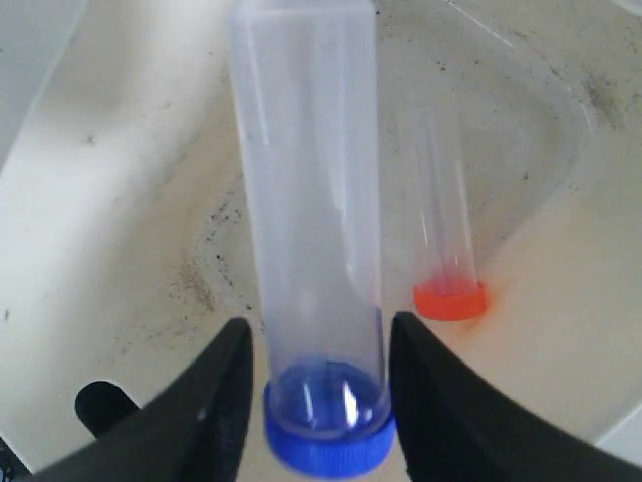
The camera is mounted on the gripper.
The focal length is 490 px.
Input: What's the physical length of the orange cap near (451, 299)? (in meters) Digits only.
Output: 0.038
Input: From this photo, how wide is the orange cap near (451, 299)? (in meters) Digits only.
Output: 0.022
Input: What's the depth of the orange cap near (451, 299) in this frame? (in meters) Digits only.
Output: 0.259
